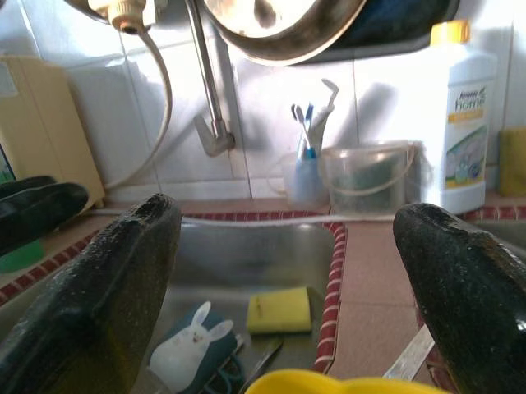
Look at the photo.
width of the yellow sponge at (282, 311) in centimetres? 6.3 cm.
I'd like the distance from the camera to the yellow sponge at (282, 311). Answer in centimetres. 48.6 cm.
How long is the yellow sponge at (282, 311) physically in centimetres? 9.4 cm.
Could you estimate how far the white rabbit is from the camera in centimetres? 38.7 cm.
